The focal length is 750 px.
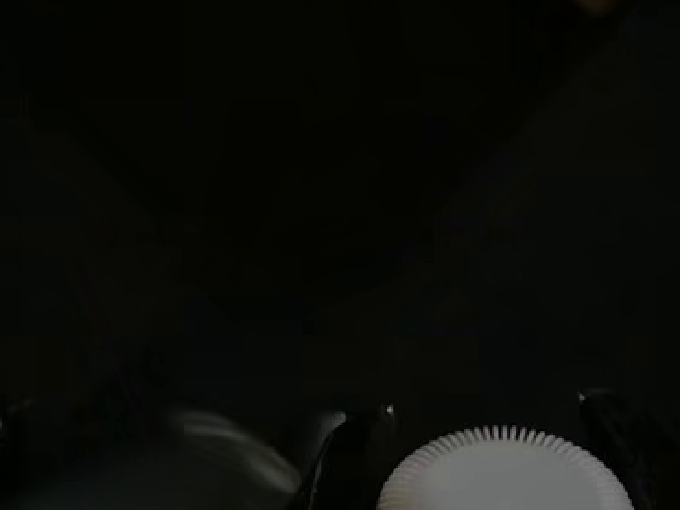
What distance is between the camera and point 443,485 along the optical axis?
0.073 m

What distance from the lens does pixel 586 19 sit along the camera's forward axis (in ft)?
2.041

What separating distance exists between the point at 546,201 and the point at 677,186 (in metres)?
0.113

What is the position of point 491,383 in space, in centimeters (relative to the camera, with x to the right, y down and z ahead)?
(12.9, 11.0, 62.1)

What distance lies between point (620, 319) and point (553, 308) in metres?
0.058

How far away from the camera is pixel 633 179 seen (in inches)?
24.27

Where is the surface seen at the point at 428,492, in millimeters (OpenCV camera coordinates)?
(9, 24, 73)

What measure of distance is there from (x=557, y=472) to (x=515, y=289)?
56.7 cm

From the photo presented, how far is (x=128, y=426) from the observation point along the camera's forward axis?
653 millimetres

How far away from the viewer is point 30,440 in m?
0.661

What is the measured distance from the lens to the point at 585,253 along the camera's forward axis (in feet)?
2.030

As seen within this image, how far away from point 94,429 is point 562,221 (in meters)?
0.440

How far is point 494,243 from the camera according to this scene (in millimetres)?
629

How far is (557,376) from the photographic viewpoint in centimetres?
61.4

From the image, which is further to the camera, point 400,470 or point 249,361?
point 249,361

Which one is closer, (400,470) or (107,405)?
(400,470)

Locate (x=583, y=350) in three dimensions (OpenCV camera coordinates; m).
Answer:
(0.208, 0.082, 0.614)

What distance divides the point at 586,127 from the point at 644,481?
593 mm

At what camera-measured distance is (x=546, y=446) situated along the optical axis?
7.6 centimetres

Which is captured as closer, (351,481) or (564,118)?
(351,481)

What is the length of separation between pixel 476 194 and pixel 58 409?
405 mm
